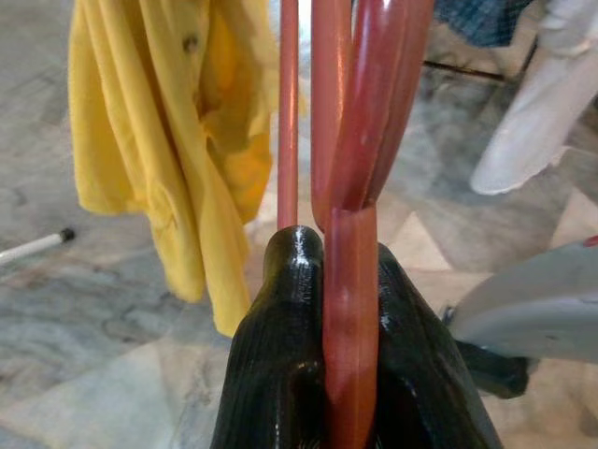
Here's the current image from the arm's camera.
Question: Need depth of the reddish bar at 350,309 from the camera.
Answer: The reddish bar at 350,309 sits about 5.8 cm away.

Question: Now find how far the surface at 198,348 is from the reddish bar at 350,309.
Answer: My estimate is 75.5 cm.

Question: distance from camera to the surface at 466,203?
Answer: 97.1 cm.

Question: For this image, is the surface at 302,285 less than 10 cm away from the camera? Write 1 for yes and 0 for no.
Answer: 1

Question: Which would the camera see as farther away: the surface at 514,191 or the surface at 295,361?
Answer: I'd go with the surface at 514,191.

